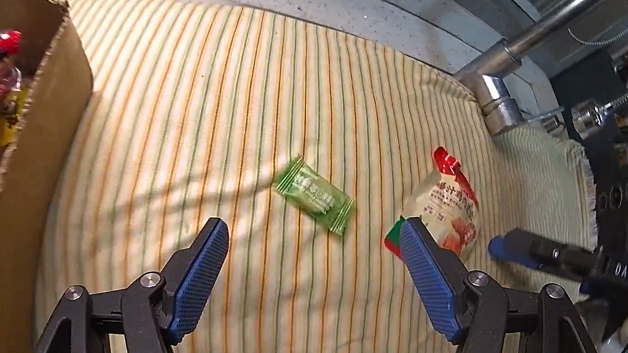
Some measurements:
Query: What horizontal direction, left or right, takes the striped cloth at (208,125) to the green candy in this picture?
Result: Right.
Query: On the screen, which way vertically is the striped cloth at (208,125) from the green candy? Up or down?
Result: Up.
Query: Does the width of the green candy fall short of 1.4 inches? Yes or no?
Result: Yes.
